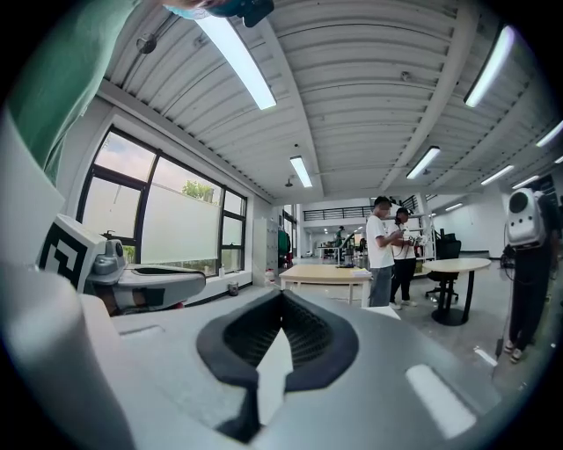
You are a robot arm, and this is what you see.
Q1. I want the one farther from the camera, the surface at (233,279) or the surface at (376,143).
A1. surface at (233,279)

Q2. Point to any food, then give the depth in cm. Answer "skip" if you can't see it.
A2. skip

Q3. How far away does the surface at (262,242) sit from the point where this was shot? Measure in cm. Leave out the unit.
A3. 357

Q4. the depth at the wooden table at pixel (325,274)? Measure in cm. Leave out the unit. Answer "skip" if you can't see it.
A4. 143

